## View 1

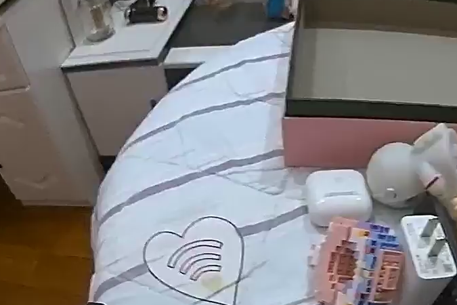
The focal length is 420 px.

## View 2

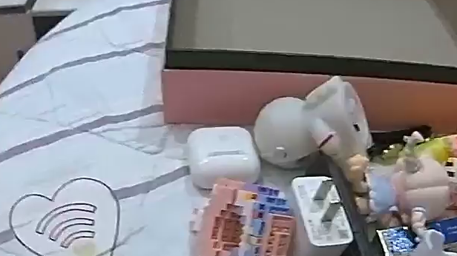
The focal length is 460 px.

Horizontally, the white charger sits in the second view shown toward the right.
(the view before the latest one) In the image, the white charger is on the right.
